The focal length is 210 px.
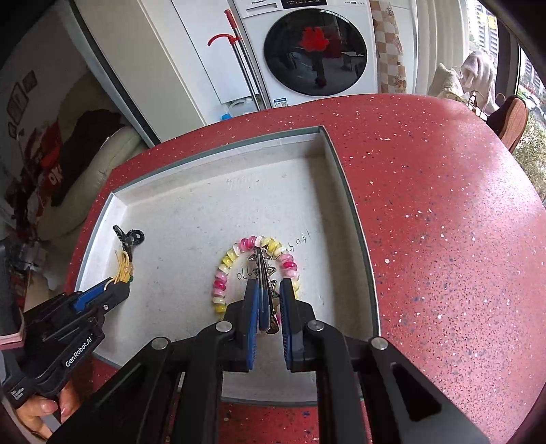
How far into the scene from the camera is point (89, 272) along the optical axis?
0.622 ft

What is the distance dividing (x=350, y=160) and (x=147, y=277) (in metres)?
0.235

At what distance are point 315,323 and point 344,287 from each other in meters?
0.065

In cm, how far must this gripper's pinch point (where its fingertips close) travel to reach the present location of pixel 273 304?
1.0

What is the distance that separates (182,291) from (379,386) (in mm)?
160

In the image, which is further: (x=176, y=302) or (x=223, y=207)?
(x=223, y=207)

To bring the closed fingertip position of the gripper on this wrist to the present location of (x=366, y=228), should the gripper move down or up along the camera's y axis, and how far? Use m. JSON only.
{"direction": "up", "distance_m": 0.040}

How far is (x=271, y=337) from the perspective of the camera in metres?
0.128

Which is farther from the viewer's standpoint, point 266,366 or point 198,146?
point 198,146

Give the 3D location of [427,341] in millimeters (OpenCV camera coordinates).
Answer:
(108, 73, 97)

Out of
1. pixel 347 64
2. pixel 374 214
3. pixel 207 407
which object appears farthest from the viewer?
pixel 347 64

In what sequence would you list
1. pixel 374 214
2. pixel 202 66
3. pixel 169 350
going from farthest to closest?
pixel 202 66, pixel 374 214, pixel 169 350

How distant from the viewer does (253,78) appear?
702 mm

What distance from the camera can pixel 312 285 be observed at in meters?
0.139

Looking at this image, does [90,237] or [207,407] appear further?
[90,237]

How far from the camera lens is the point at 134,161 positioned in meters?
0.353

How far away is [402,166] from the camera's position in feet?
0.564

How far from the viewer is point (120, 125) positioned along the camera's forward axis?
35.07 inches

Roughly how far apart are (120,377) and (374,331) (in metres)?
0.110

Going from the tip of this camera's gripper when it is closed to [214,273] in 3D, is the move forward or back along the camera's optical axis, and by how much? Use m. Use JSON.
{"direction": "forward", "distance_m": 0.036}

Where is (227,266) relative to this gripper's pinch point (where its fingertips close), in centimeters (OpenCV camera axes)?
(-3.2, -1.1, 2.8)

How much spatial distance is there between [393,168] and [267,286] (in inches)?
6.40

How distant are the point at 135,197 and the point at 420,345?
13.78 inches

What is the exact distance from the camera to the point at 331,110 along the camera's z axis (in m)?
0.252

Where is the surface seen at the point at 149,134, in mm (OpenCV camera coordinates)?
(-580, -487, 837)

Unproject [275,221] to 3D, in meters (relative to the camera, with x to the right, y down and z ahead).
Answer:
(0.007, -0.010, 0.175)

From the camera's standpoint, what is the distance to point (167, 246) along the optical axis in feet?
0.641
